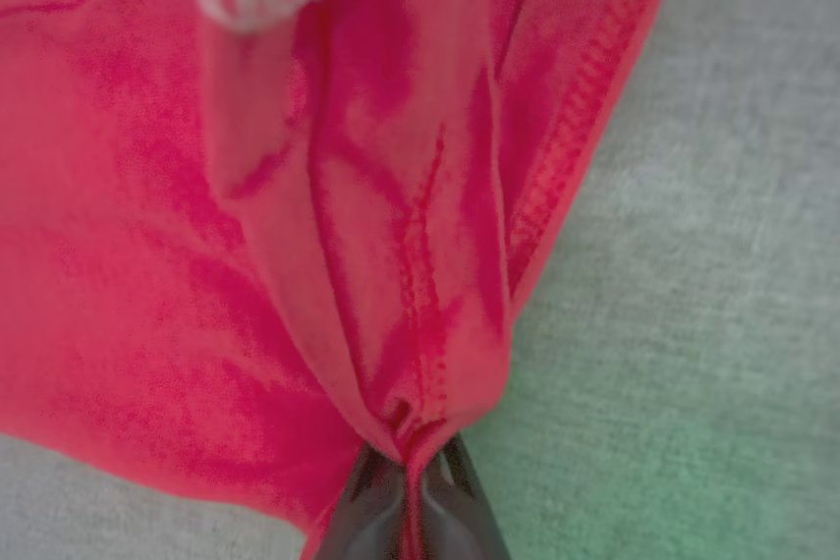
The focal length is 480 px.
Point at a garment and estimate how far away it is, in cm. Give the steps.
Position in the image: (161, 237)
Endpoints: (215, 25), (215, 498)
Size in pixels = 498 - 25 = 473 px
Physical size ≈ 9.3 cm
Distance = focal length * physical size / size in pixels = 480 * 9.3 / 473 = 9.4 cm
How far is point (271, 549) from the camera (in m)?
0.112
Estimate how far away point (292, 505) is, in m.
0.101
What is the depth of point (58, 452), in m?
0.121
